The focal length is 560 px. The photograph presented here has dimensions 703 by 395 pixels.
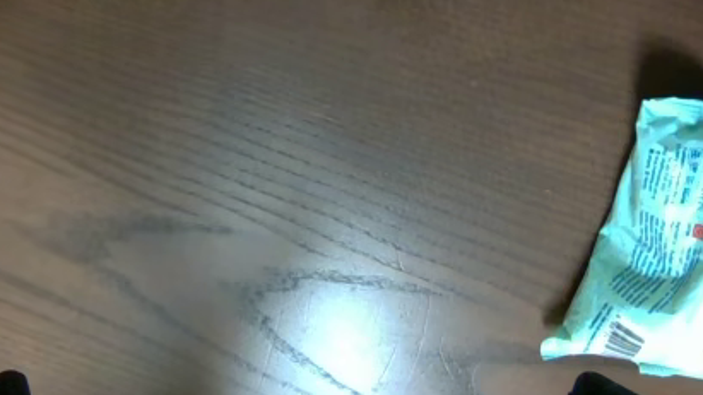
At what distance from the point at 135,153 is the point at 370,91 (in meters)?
0.120

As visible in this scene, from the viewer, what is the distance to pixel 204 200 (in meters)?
0.274

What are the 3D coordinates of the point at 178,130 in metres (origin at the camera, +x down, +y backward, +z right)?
(-0.033, -0.265, -0.085)

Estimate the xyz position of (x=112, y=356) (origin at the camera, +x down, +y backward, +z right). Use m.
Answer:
(0.092, -0.306, -0.139)

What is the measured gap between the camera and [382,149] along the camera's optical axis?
0.259 meters

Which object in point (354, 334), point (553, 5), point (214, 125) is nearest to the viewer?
point (553, 5)

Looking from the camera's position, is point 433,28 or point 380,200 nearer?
point 433,28

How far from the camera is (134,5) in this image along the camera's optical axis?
9.86 inches

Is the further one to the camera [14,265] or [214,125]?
[14,265]

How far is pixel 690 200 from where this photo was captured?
215mm

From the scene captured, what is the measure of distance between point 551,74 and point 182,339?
0.744ft

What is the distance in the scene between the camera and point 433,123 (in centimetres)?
25.4

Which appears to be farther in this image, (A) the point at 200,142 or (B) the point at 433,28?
(A) the point at 200,142

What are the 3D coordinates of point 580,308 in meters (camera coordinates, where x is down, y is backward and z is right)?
(0.049, -0.251, 0.099)

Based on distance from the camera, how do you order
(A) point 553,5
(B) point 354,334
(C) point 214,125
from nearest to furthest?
1. (A) point 553,5
2. (C) point 214,125
3. (B) point 354,334

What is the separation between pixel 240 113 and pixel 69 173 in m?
0.100

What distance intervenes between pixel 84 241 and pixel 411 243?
0.569 feet

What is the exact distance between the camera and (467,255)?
0.269m

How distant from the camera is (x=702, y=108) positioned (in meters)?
0.218

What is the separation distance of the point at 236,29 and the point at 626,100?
17.0 centimetres

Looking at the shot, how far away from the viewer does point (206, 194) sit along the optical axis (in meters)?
0.273

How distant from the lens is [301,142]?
0.261 m

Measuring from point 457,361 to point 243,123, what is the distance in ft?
0.523
